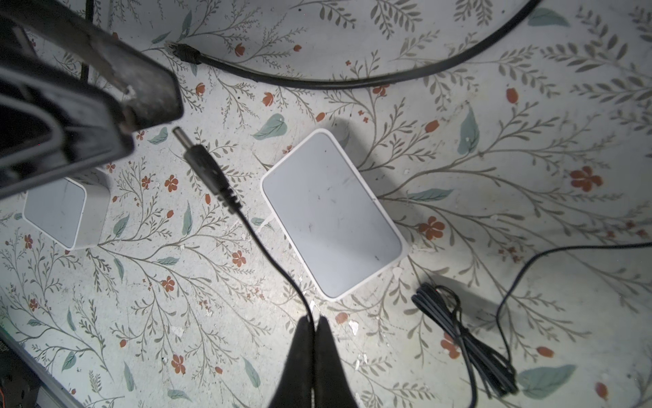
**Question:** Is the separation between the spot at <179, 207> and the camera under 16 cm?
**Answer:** No.

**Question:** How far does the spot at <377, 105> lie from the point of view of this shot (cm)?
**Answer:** About 17.6 cm.

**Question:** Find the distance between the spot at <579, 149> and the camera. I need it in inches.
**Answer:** That's 5.5 in.

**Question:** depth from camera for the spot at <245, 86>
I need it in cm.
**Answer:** About 21.3 cm.

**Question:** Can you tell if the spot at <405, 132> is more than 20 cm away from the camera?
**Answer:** No.

